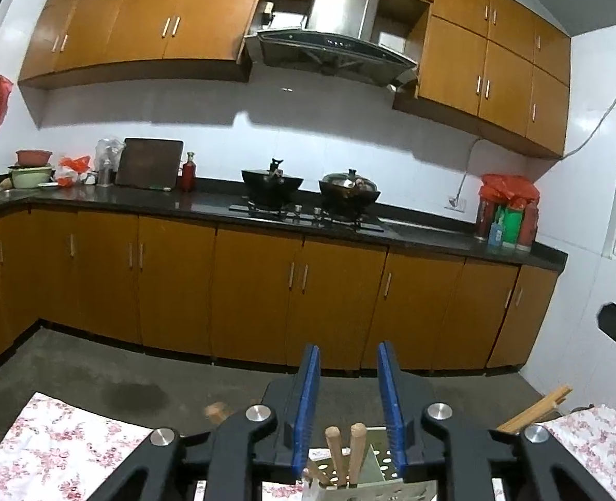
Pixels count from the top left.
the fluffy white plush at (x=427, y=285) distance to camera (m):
Not in view
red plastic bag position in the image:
(x=508, y=189)
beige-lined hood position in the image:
Can't see any beige-lined hood
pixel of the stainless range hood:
(x=335, y=39)
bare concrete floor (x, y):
(x=133, y=375)
